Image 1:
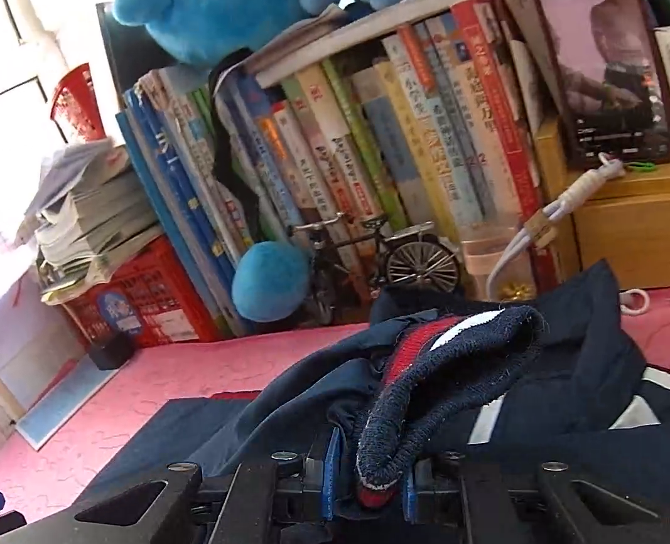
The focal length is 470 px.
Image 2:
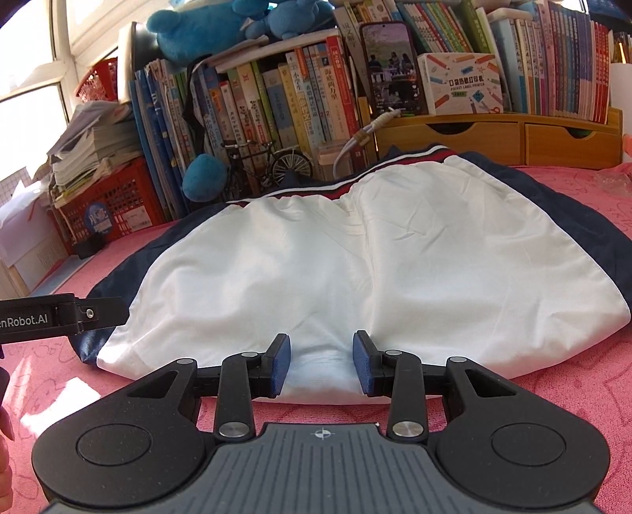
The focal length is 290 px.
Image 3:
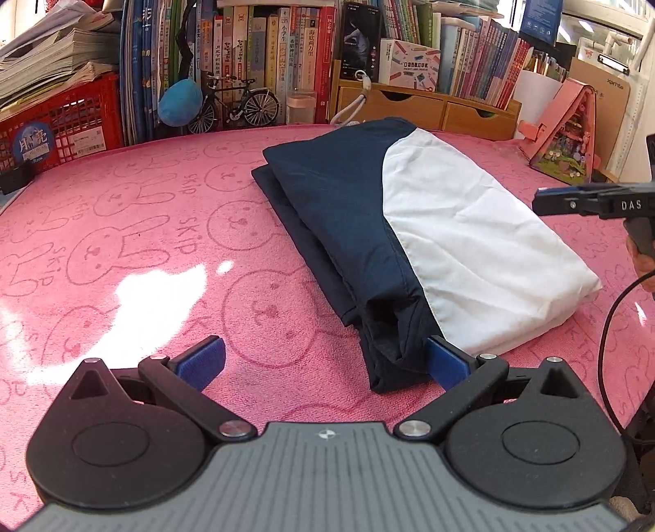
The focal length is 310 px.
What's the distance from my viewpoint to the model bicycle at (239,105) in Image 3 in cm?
45.0
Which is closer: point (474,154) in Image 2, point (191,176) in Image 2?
point (474,154) in Image 2
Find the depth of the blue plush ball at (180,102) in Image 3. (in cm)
36.7
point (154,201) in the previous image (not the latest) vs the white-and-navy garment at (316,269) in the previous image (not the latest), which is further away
point (154,201) in the previous image (not the latest)
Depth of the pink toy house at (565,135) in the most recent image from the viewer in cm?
46.3
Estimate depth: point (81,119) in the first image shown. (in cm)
47.7
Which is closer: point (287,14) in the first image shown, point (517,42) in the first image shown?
point (517,42) in the first image shown
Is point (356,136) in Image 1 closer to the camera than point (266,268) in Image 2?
Nope.
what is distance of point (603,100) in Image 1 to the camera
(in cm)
27.0
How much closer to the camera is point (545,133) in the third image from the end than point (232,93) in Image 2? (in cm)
11.0
